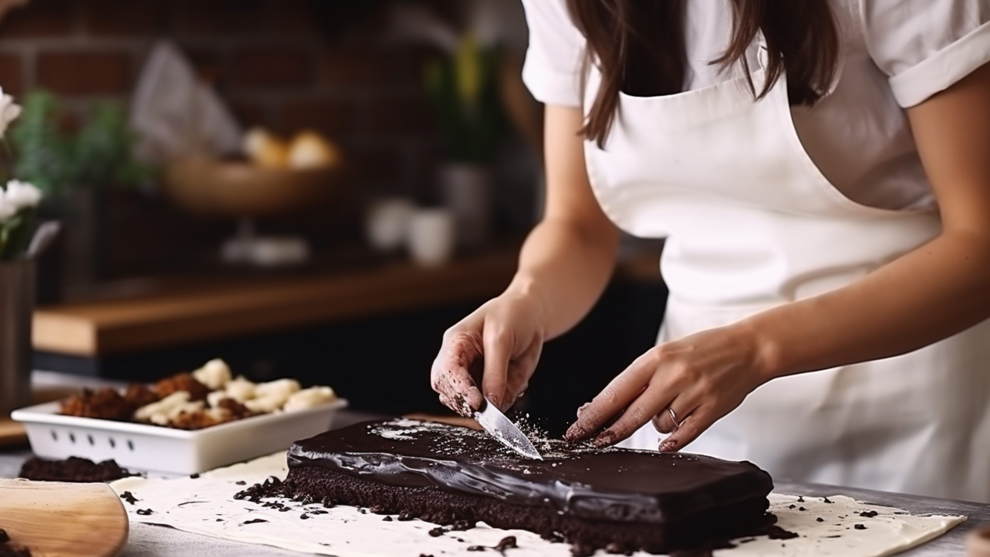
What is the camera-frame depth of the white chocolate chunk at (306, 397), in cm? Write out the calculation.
Opposite edges: (283, 407), (335, 394)
Real size parallel to the image plane ≈ 5.5 cm
Apparent size = √((335 − 283)² + (407 − 394)²) = 54 px
Focal length ≈ 2450 px
Distance from the camera = focal length × real size / apparent size = 2450 × 5.5 / 54 = 249.5 cm
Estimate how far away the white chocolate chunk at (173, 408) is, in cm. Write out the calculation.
Opposite edges: (151, 422), (201, 400)
Real size parallel to the image plane ≈ 5.3 cm
Apparent size = √((201 − 151)² + (422 − 400)²) = 55 px
Distance from the camera = focal length × real size / apparent size = 2450 × 5.3 / 55 = 236.1 cm
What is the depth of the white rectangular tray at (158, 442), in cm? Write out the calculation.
Opposite edges: (10, 416), (335, 412)
Real size parallel to the image plane ≈ 31.6 cm
Apparent size = √((335 − 10)² + (416 − 412)²) = 325 px
Distance from the camera = focal length × real size / apparent size = 2450 × 31.6 / 325 = 238.2 cm
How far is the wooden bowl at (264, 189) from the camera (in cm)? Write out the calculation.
Opposite edges: (165, 170), (339, 182)
Real size parallel to the image plane ≈ 25.0 cm
Apparent size = √((339 − 165)² + (182 − 170)²) = 174 px
Distance from the camera = focal length × real size / apparent size = 2450 × 25.0 / 174 = 352.0 cm
